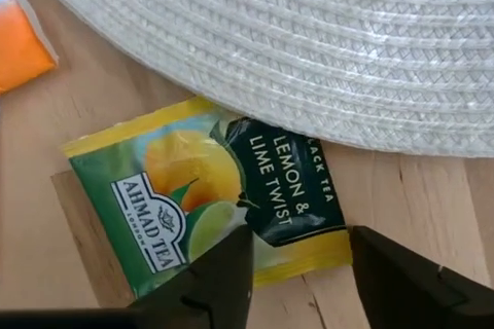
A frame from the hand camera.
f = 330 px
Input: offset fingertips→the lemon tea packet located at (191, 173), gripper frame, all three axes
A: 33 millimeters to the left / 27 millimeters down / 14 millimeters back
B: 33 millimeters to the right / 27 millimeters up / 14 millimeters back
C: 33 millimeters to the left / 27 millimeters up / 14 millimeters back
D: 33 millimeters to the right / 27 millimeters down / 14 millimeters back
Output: C
